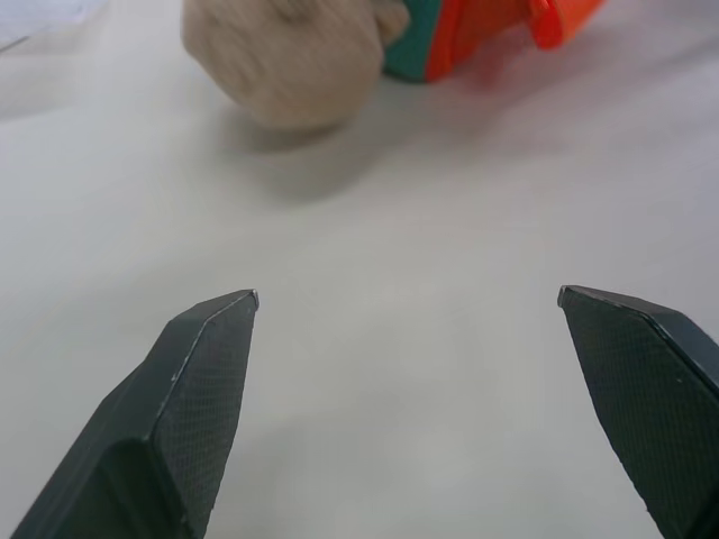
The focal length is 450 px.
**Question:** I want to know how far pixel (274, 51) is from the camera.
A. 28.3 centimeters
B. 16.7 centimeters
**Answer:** B

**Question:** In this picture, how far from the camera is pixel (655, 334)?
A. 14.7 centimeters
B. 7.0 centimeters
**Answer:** B

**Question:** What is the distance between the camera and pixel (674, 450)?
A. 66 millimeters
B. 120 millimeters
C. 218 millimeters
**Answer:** A

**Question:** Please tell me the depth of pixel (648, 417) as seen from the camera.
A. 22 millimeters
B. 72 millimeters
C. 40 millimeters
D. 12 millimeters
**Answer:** B

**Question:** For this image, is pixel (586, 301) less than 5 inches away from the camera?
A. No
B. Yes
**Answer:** B

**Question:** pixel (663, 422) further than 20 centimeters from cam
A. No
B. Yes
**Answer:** A

